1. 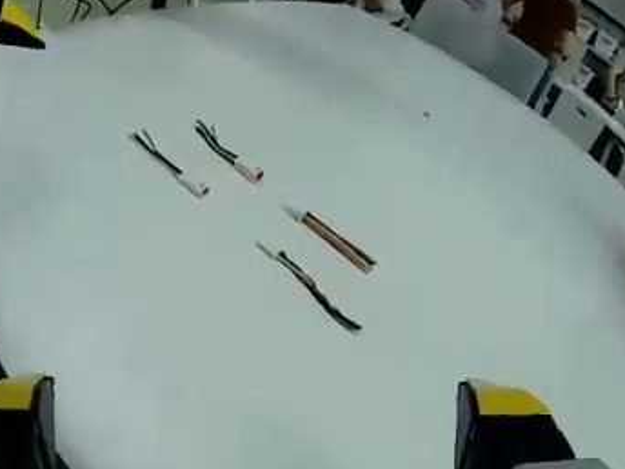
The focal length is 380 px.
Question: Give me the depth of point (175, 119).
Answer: about 34.6 cm

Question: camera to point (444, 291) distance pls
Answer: about 30.0 cm

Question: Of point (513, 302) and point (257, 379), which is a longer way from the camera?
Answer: point (513, 302)

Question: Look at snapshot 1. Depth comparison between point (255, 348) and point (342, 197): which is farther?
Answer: point (342, 197)

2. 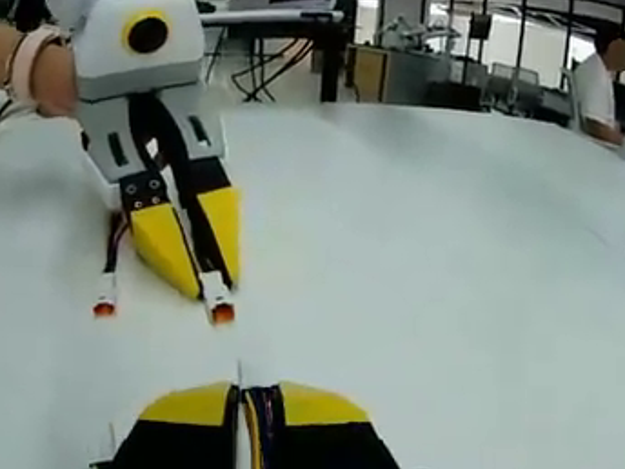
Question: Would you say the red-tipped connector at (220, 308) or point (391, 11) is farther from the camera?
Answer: point (391, 11)

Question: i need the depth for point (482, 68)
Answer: about 468.9 cm

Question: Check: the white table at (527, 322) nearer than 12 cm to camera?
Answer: no

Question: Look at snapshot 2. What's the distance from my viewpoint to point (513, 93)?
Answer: about 446.5 cm

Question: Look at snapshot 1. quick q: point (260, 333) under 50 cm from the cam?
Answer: yes

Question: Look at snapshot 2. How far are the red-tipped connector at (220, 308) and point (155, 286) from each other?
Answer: about 3.7 cm

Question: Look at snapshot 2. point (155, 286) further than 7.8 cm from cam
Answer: yes

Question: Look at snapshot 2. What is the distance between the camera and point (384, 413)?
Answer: about 13.0 cm

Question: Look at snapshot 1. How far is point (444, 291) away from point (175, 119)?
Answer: about 29.2 cm

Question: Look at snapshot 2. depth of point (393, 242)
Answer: about 24.0 cm

